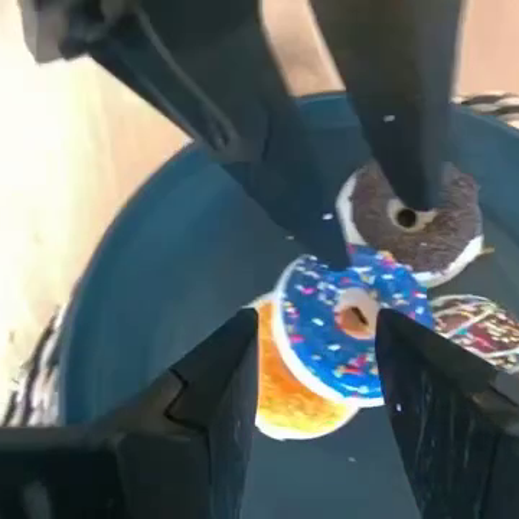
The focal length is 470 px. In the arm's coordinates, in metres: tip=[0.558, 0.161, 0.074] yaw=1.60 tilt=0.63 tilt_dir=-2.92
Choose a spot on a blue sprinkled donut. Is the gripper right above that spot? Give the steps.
Blue sprinkled donut: pixel (326, 348)
Where the gripper would land: (324, 342)
Offset right in the picture ≈ 0.001 m
Offset up in the picture ≈ -0.001 m
Picture right, in the arm's axes = (cos(yaw), sin(yaw)) = (cos(1.60), sin(1.60)) = (-0.029, 1.000)
Picture up, in the arm's axes = (-sin(yaw), cos(yaw)) = (-1.000, -0.029)
Move = offset right × picture right + offset up × picture up = 0.001 × (-0.029, 1.000) + (-0.001) × (-1.000, -0.029) = (0.001, 0.001) m
New position = tip + move = (0.558, 0.161) + (0.001, 0.001) = (0.559, 0.162) m
Length of the move = √(0.001² + 0.001²) = 0.001 m
Lined up (within 0.02 m)? 0.001 < 0.02, so yes
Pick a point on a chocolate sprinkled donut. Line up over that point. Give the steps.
Chocolate sprinkled donut: pixel (431, 238)
Where the gripper would land: (324, 342)
Offset right in the picture ≈ 0.036 m
Offset up in the picture ≈ 0.037 m
Picture right, in the arm's axes = (cos(yaw), sin(yaw)) = (cos(1.60), sin(1.60)) = (-0.029, 1.000)
Picture up, in the arm's axes = (-sin(yaw), cos(yaw)) = (-1.000, -0.029)
Move = offset right × picture right + offset up × picture up = 0.036 × (-0.029, 1.000) + 0.037 × (-1.000, -0.029) = (-0.038, 0.035) m
New position = tip + move = (0.558, 0.161) + (-0.038, 0.035) = (0.520, 0.196) m
Length of the move = √((-0.038)² + 0.035²) = 0.052 m
Lined up before moving (within 0.02 m)? 0.052 ≥ 0.02, so no
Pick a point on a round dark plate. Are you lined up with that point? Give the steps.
Round dark plate: pixel (195, 253)
Where the gripper would land: (324, 342)
Offset right in the picture ≈ -0.049 m
Offset up in the picture ≈ 0.036 m
Picture right, in the arm's axes = (cos(yaw), sin(yaw)) = (cos(1.60), sin(1.60)) = (-0.029, 1.000)
Picture up, in the arm's axes = (-sin(yaw), cos(yaw)) = (-1.000, -0.029)
Move = offset right × picture right + offset up × picture up = -0.049 × (-0.029, 1.000) + 0.036 × (-1.000, -0.029) = (-0.035, -0.050) m
New position = tip + move = (0.558, 0.161) + (-0.035, -0.050) = (0.523, 0.111) m
Length of the move = √((-0.035)² + (-0.050)²) = 0.061 m
Lined up (within 0.02 m)? 0.061 ≥ 0.02, so no
